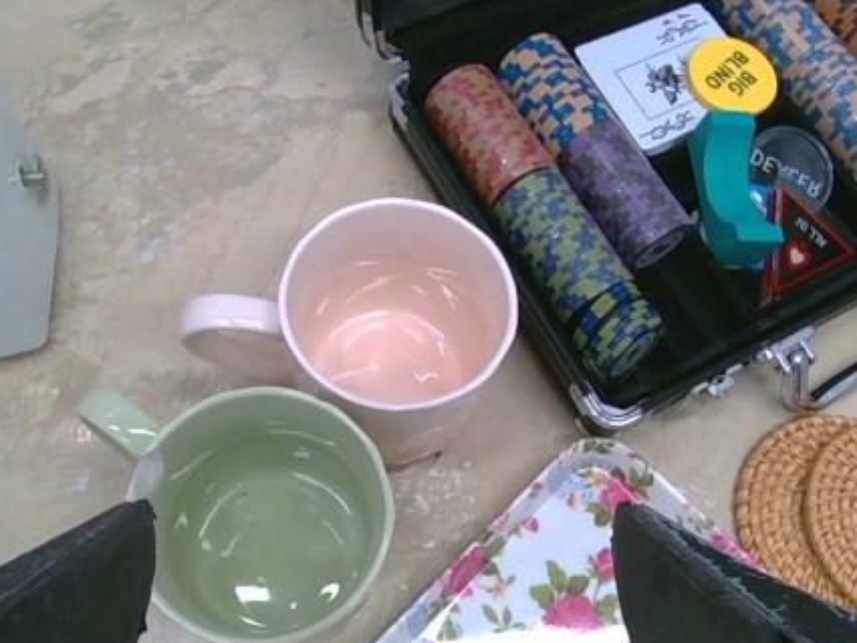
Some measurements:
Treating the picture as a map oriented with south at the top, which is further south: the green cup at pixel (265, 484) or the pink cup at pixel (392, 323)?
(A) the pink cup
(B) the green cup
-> (A)
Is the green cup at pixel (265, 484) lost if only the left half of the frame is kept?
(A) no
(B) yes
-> (A)
